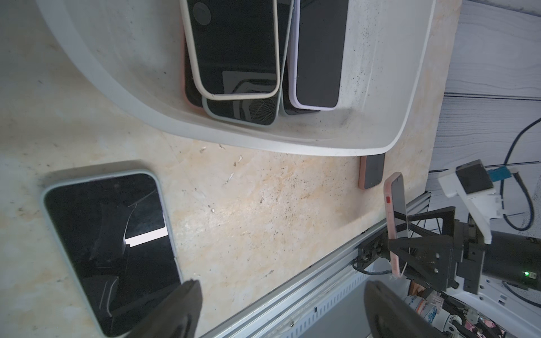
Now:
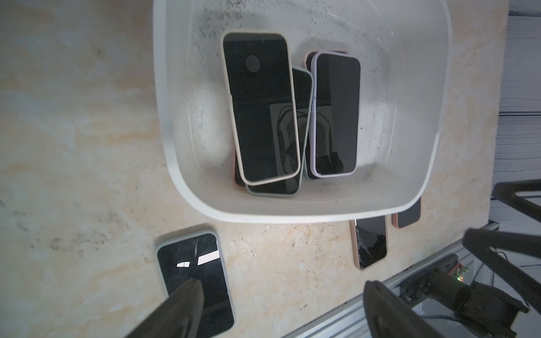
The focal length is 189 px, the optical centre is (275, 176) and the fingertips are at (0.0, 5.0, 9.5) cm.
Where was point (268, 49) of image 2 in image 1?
out of view
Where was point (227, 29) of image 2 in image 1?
out of view
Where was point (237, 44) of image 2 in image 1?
out of view
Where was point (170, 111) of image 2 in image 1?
out of view
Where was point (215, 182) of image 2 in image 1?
[152, 94]
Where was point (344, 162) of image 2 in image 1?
[328, 92]
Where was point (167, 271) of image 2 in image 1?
[68, 228]
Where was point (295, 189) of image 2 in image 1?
[270, 120]
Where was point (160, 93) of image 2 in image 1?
out of view
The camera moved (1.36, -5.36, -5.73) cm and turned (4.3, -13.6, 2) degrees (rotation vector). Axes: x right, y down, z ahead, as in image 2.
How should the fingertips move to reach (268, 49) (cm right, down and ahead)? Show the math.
In image 1: out of view, so can't triangulate
Depth by eye: about 20.1 cm
Right of the camera: about -0.8 cm
Down from the camera: about -12.7 cm
From the fingertips = (right, down, depth) - fingertips = (-0.8, -12.7, 20.1) - (0.0, 5.0, 9.5) = (-0.8, -17.7, 10.6) cm
Between the fingers? no
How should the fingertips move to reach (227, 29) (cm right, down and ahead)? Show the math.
In image 1: out of view, so can't triangulate
Depth by eye: about 22.2 cm
Right of the camera: about -5.7 cm
Down from the camera: about -16.3 cm
From the fingertips = (right, down, depth) - fingertips = (-5.7, -16.3, 22.2) - (0.0, 5.0, 9.5) = (-5.7, -21.3, 12.7) cm
Between the fingers? no
